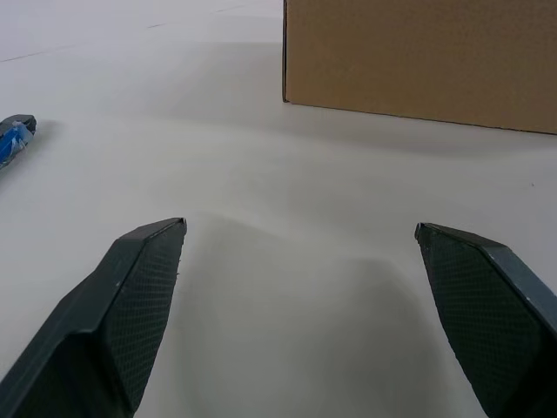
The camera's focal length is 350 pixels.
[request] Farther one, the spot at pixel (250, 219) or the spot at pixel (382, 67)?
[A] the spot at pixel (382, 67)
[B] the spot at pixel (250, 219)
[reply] A
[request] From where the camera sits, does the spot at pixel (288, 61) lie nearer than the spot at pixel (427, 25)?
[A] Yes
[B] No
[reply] B
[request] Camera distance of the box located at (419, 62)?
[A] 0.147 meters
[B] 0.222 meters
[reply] A
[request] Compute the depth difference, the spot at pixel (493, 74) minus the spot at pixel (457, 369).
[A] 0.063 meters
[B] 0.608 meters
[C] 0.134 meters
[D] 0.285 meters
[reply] A
